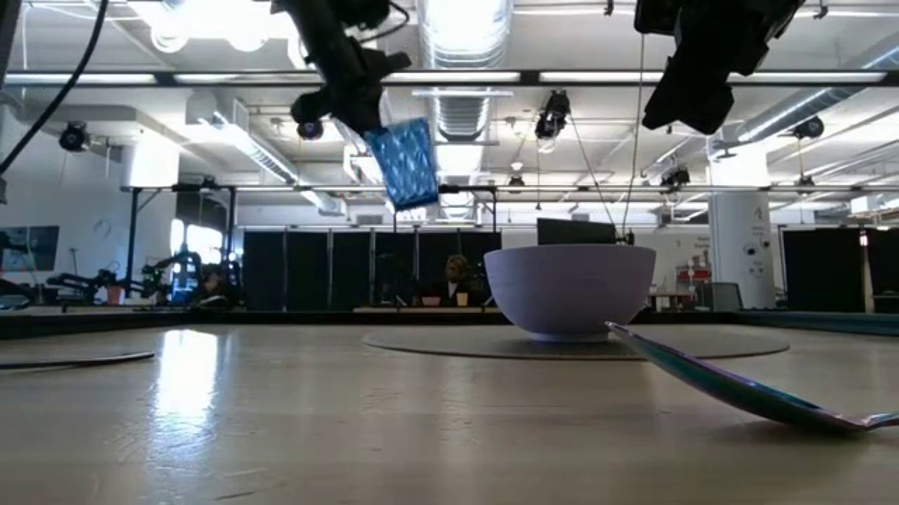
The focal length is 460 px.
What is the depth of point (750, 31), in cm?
31.6
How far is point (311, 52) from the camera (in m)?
0.59
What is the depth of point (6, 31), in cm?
41.8
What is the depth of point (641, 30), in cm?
41.3
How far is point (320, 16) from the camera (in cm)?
57.0
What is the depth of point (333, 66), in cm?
58.8
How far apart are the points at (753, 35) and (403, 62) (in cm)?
38.2
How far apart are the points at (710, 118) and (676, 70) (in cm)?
12.2
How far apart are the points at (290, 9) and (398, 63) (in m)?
0.15
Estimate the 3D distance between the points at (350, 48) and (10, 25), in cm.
33.2
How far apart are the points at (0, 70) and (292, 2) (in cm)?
29.7
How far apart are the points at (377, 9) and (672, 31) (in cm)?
39.4
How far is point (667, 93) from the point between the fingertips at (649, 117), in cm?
2.1
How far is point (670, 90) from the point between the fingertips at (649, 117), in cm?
2.3
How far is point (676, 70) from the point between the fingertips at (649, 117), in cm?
3.7
